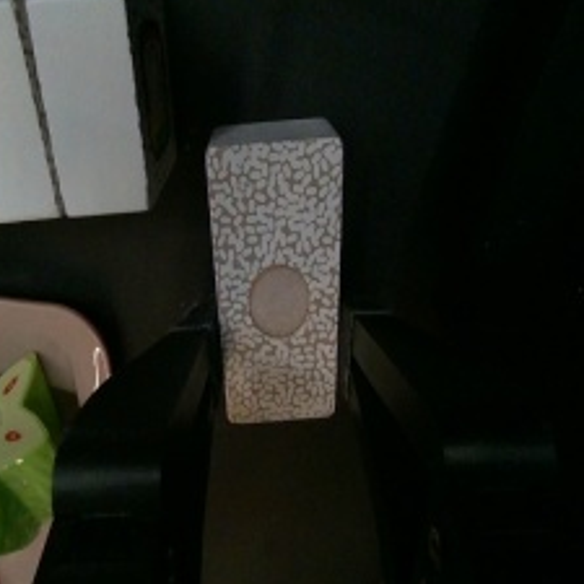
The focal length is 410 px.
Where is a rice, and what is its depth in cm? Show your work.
Position in the image: (281, 268)
Opposite edges: (216, 271), (338, 271)
Size in the image = 338 - 216 = 122 px
True size ~ 3.5 cm
Depth = focal length * true size / size in the image = 410 * 3.5 / 122 = 11.8 cm
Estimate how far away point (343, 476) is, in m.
0.172
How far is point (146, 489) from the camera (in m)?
0.071
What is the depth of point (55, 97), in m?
0.089
